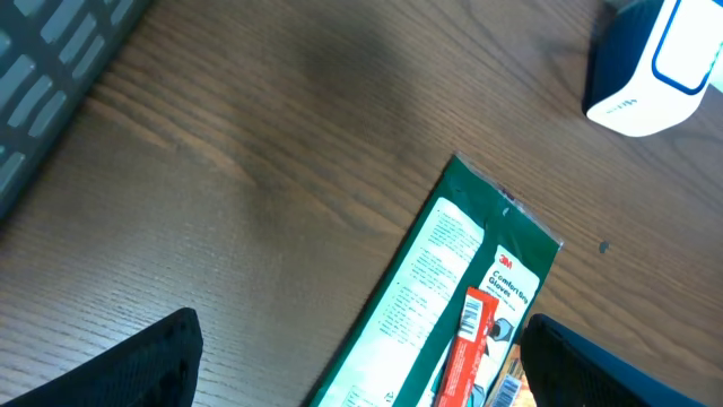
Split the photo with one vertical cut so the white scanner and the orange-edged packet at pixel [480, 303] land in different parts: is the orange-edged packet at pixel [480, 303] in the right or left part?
left
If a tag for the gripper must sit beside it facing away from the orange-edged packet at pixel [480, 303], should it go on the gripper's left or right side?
left
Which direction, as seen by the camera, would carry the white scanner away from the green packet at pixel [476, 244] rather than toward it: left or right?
right
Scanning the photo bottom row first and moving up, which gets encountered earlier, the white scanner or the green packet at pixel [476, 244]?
the green packet
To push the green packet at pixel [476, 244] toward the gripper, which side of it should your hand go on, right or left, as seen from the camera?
right
